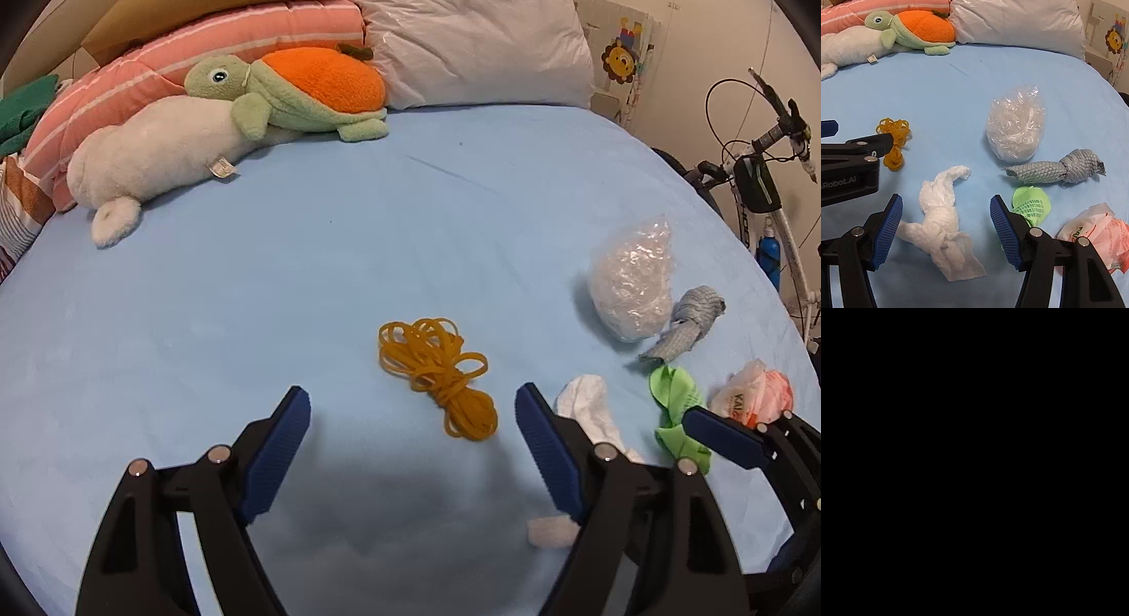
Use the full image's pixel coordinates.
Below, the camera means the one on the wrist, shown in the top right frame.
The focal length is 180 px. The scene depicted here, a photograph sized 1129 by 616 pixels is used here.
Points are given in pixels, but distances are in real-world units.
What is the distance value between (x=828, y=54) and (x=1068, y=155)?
0.55 metres

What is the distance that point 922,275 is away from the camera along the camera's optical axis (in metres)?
0.12

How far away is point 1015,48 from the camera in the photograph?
0.43 m

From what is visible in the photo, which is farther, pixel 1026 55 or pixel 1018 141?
pixel 1026 55

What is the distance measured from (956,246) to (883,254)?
64 millimetres

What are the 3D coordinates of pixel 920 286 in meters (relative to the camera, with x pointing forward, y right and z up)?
(0.110, -0.039, -0.110)

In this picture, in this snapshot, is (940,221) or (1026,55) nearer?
(940,221)

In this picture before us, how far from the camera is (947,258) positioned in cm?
11.5

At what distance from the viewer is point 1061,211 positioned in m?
0.17

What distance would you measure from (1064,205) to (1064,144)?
0.09 meters

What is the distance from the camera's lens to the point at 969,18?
354 millimetres

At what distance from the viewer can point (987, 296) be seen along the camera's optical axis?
0.11m

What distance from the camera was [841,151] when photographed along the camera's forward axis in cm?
7.5

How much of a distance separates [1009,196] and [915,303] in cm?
13.5

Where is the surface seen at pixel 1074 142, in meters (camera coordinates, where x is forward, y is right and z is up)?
(0.228, 0.147, 0.016)

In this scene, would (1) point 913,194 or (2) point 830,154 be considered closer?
(2) point 830,154

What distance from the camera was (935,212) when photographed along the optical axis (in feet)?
0.42
